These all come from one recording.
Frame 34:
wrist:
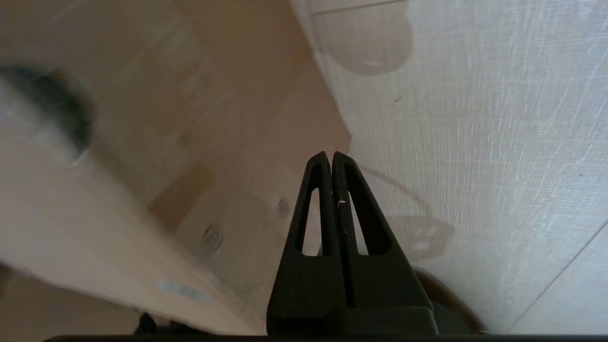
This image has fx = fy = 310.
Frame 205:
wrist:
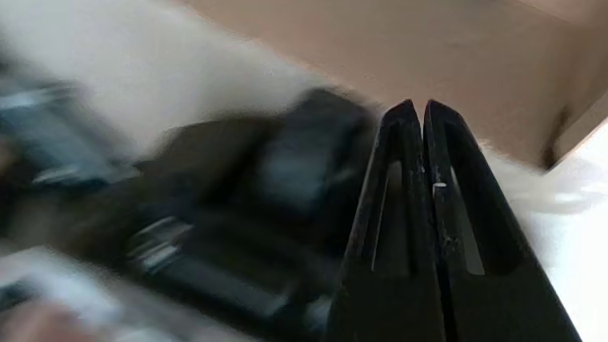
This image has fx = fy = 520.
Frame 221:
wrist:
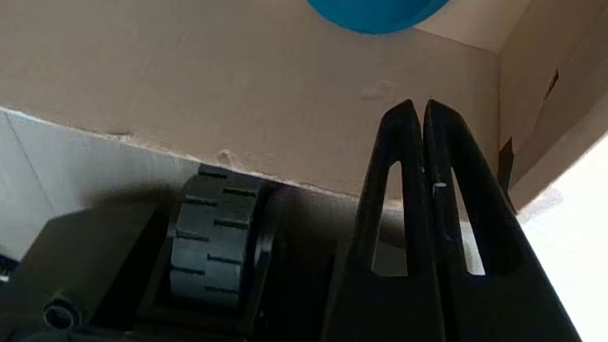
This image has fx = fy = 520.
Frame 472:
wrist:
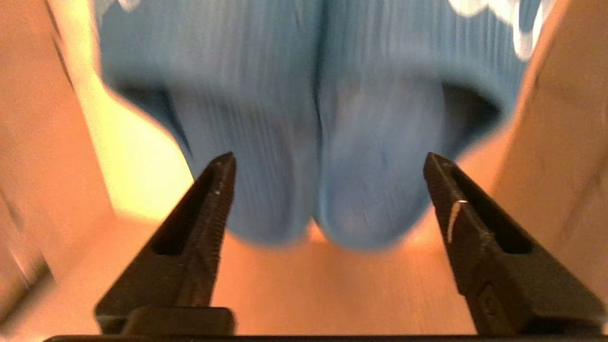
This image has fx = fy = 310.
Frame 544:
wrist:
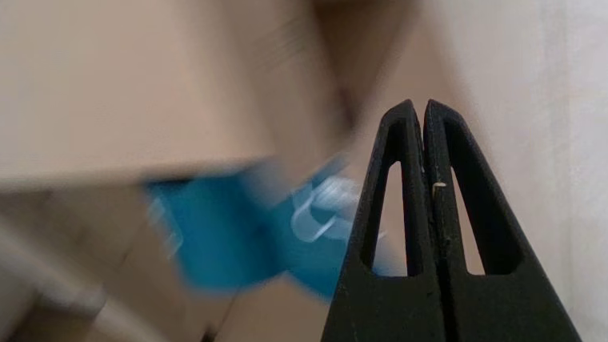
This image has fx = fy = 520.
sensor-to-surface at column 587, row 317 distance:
43 centimeters
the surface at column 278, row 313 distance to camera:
51 centimeters
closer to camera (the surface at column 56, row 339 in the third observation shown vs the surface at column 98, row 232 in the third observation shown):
the surface at column 56, row 339 in the third observation shown
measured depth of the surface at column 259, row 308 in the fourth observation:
24 centimeters
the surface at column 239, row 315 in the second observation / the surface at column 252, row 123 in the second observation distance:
29 centimeters
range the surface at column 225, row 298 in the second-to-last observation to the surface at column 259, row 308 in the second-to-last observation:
3 centimeters
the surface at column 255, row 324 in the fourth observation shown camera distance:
23 centimeters
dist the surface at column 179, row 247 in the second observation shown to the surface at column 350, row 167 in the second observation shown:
15 centimeters
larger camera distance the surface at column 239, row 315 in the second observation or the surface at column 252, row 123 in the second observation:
the surface at column 252, row 123 in the second observation
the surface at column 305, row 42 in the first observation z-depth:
21 centimeters
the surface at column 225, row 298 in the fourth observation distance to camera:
25 centimeters
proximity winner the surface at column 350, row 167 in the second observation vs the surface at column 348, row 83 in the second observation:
the surface at column 348, row 83 in the second observation
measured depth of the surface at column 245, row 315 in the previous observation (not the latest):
24 centimeters
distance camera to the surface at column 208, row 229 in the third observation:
38 centimeters
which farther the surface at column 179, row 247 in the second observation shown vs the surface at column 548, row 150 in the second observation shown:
the surface at column 179, row 247 in the second observation shown
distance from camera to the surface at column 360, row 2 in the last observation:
31 centimeters
